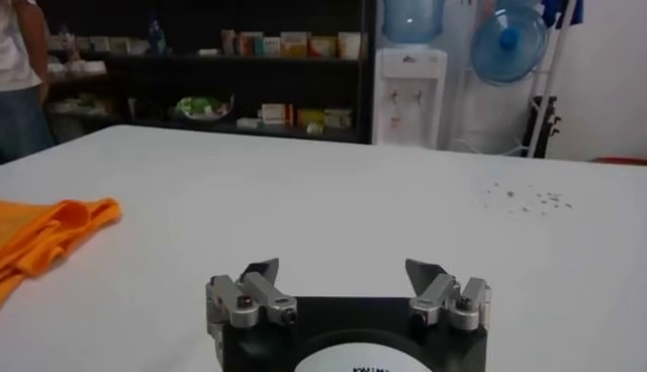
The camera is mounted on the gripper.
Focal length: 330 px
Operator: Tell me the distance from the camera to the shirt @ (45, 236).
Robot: 0.36 meters
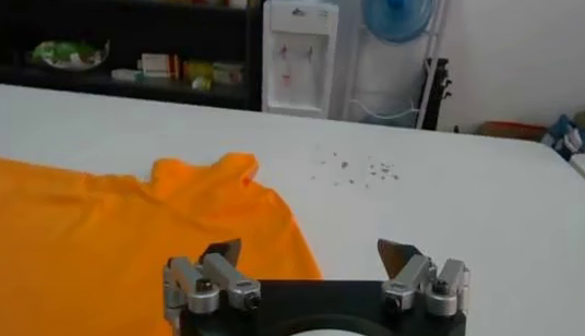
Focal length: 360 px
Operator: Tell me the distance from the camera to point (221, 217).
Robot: 0.39 meters
